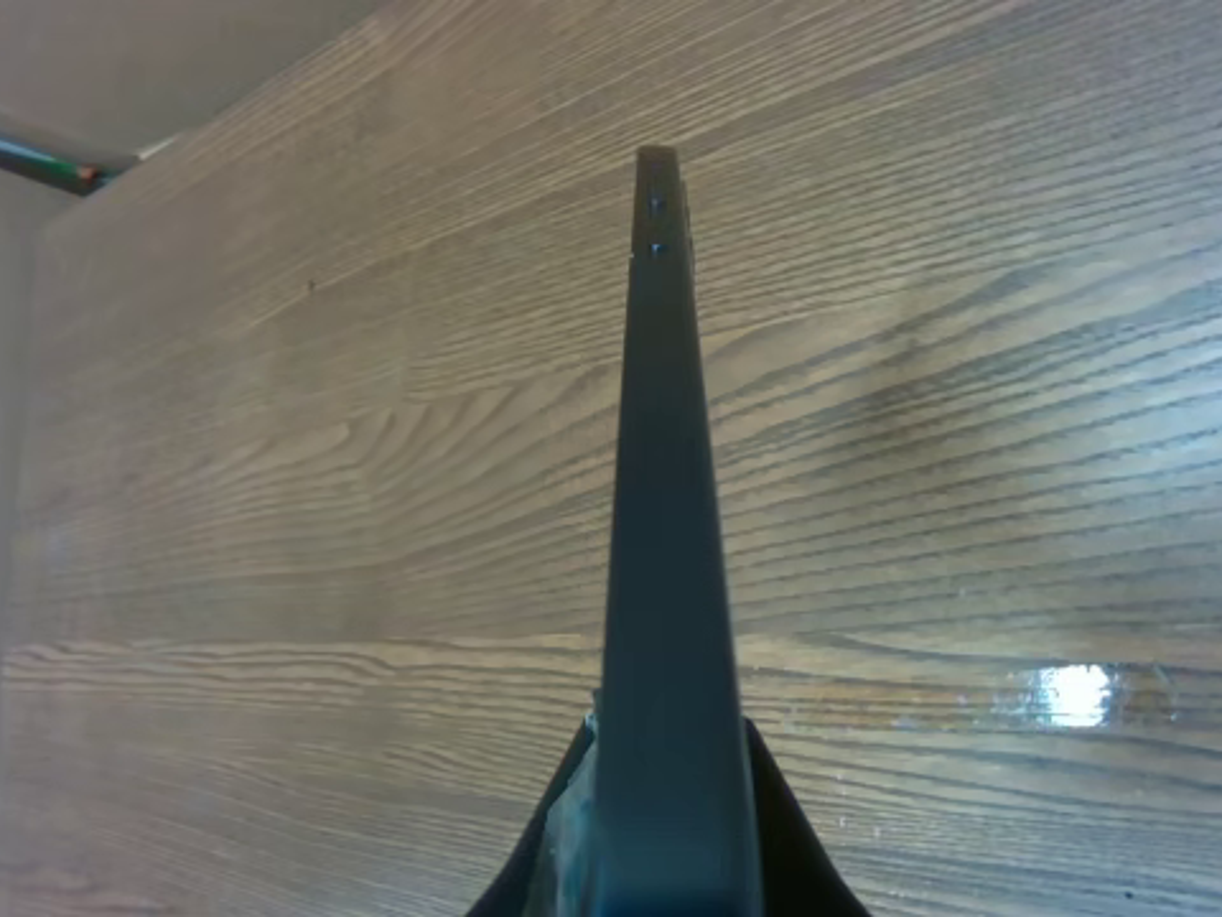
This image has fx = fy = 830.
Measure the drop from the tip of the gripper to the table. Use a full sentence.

To bring its tips level with the table, the hand must descend 20.0 centimetres.

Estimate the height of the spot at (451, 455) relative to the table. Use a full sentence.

Relative to the table, the height of the spot at (451, 455) is 0.0 centimetres.

